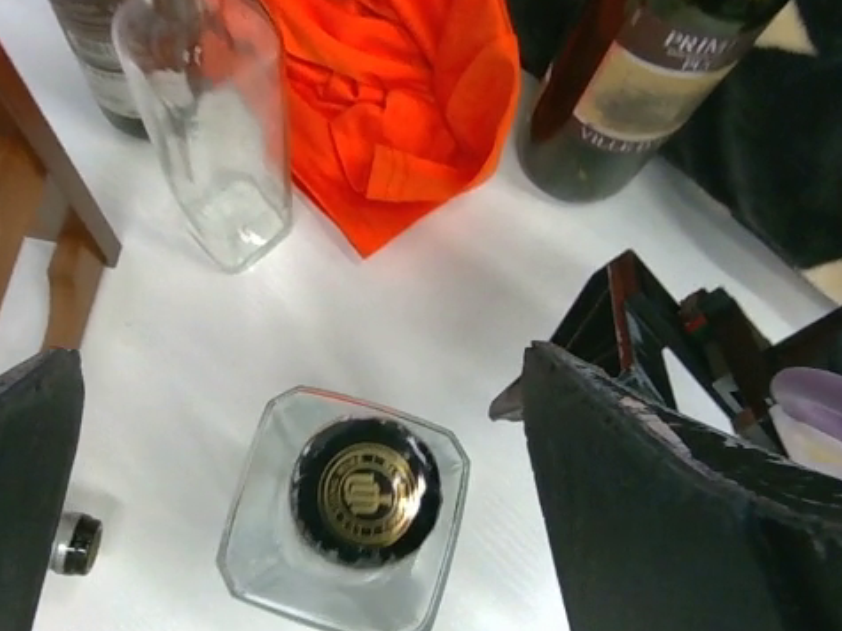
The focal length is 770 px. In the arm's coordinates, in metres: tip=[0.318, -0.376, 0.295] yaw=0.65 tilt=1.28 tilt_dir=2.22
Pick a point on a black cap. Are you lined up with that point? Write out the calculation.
Black cap: pixel (367, 493)
Going straight down, the gripper lands at: (312, 506)
Error right in the picture ≈ 0.012 m
Error up in the picture ≈ -0.024 m
Picture right, in the arm's axes = (cos(yaw), sin(yaw)) = (cos(0.65), sin(0.65)) = (0.796, 0.605)
Picture up, in the arm's axes = (-sin(yaw), cos(yaw)) = (-0.605, 0.796)
Move = error right × picture right + error up × picture up = 0.012 × (0.796, 0.605) + (-0.024) × (-0.605, 0.796) = (0.024, -0.012) m
Target = tip + move = (0.318, -0.376) + (0.024, -0.012) = (0.342, -0.388) m
Length of the move = √(0.024² + (-0.012)²) = 0.027 m
Lined up (within 0.02 m)? 0.027 ≥ 0.02, so no
